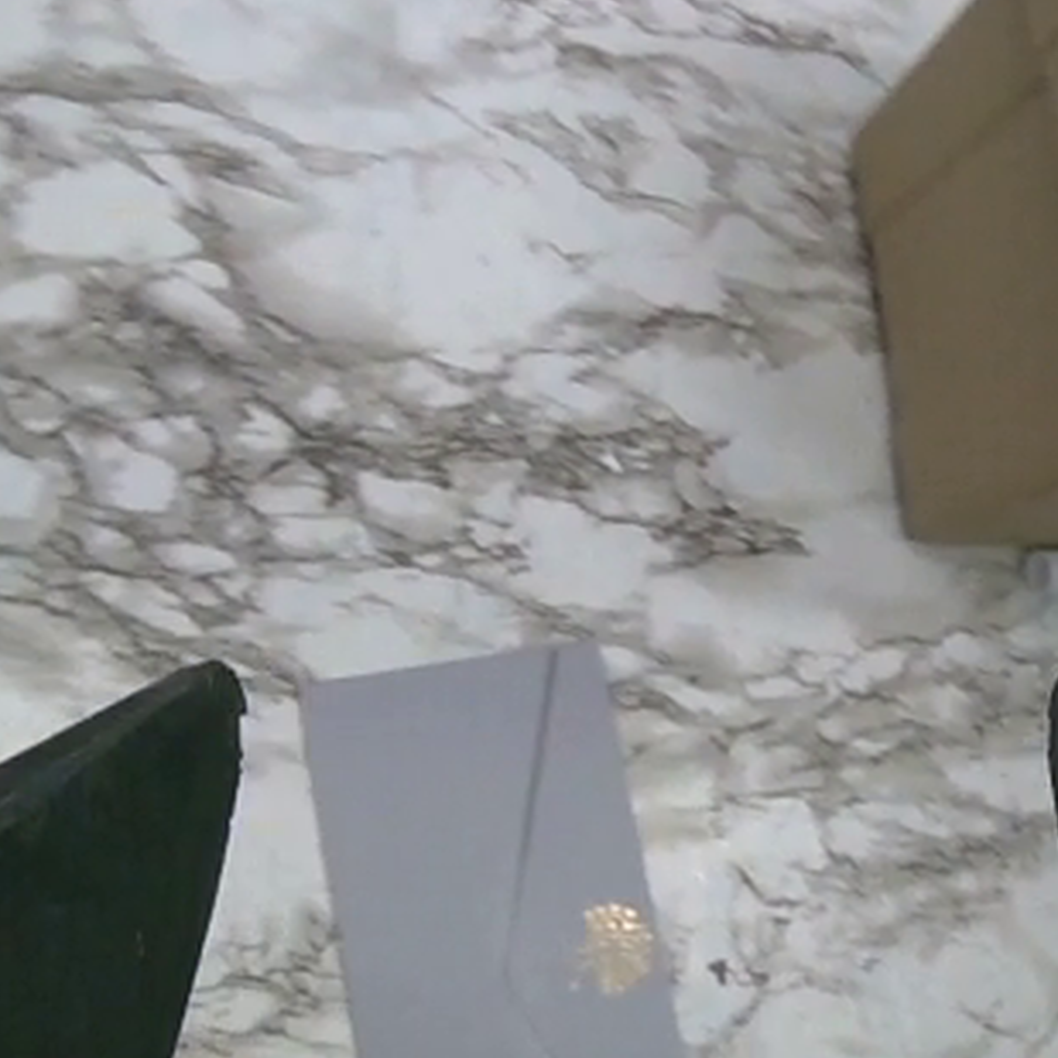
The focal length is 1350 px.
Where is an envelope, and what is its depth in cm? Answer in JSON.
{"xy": [508, 977], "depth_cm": 45.8}
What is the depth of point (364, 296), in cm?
50.5
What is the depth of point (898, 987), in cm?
52.5
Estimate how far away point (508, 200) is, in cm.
54.3
